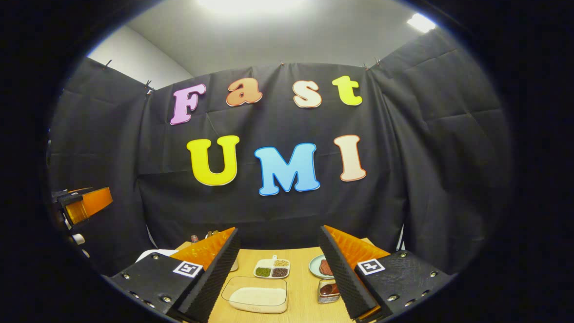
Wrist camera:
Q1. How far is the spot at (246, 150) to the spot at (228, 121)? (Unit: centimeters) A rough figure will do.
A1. 22 cm

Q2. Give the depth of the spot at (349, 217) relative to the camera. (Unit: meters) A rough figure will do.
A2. 0.82 m

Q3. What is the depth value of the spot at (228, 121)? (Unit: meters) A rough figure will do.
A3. 0.84 m

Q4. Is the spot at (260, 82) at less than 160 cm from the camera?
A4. Yes

